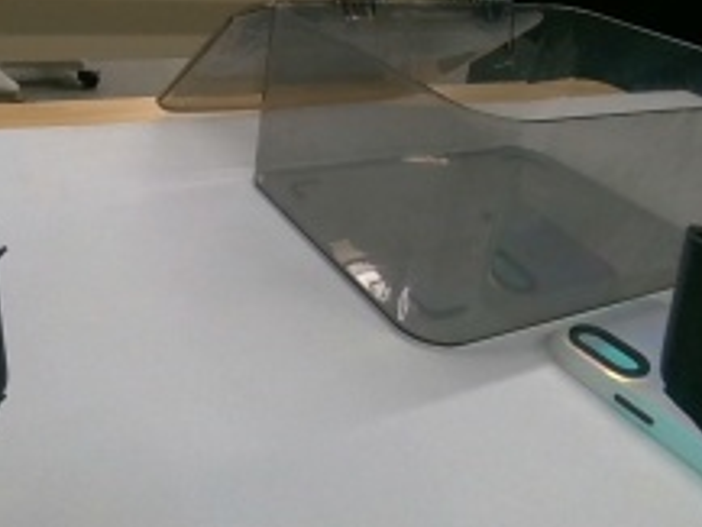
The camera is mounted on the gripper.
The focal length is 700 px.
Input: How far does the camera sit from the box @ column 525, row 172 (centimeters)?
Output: approximately 24.9 centimeters
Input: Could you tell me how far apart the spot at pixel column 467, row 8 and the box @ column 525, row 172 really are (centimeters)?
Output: approximately 20.9 centimeters
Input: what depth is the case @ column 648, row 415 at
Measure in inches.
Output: approximately 10.8 inches
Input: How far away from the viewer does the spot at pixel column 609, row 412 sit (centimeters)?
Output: approximately 27.6 centimeters
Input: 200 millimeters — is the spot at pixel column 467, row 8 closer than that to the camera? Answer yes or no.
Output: no
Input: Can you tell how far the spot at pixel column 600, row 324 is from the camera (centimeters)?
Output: approximately 32.3 centimeters
